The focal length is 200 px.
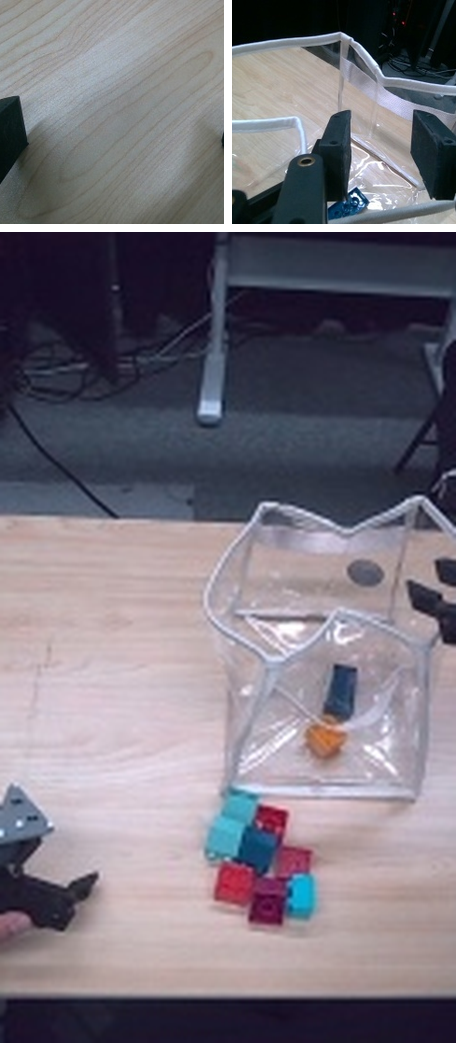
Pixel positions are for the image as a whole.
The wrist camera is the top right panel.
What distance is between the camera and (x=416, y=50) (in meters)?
1.678

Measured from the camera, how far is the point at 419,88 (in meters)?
0.201

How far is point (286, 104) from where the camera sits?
453 millimetres

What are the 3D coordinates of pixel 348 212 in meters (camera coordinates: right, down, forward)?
(0.007, 0.146, 0.294)

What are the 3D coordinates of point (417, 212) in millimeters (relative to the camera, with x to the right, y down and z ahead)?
(38, 52, 101)

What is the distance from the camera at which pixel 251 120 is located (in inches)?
5.93

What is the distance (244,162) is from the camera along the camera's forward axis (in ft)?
1.137

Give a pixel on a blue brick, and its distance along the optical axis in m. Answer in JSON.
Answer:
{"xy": [349, 205], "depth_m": 0.300}

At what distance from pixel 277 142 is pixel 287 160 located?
46 mm

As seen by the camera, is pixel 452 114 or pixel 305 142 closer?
pixel 305 142

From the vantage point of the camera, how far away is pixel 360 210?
0.299 meters

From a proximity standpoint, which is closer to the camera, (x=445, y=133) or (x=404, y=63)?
(x=445, y=133)

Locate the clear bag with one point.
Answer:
[410, 93]

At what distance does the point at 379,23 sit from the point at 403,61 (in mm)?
638

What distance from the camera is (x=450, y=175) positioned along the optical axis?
0.235ft

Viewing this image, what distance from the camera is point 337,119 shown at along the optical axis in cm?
9.5

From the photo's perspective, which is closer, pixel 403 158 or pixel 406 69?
pixel 403 158

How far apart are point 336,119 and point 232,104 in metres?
0.411
